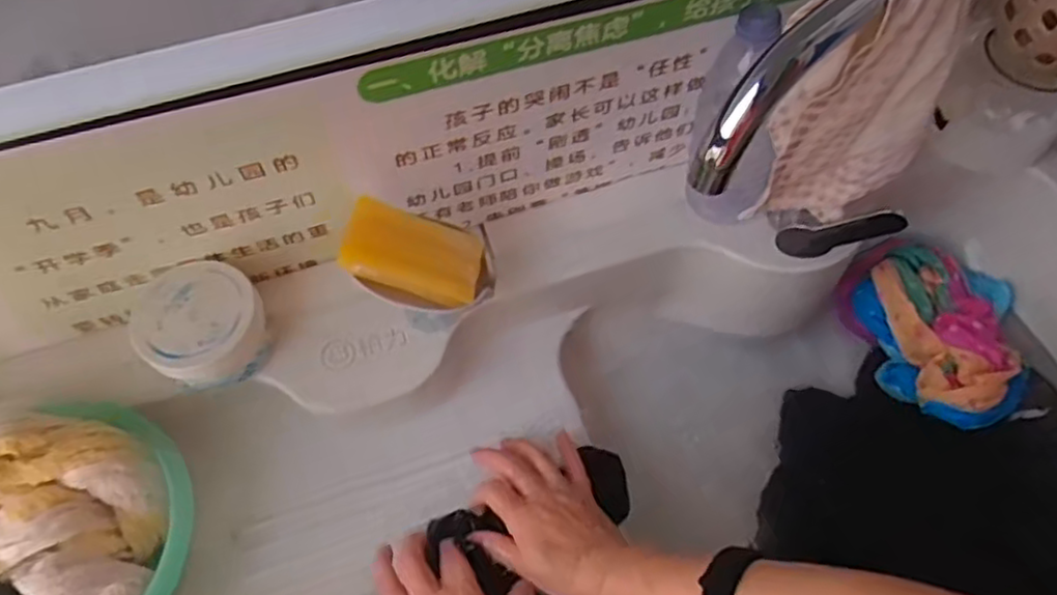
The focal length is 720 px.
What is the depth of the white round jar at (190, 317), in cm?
59.0
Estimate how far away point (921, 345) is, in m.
0.691
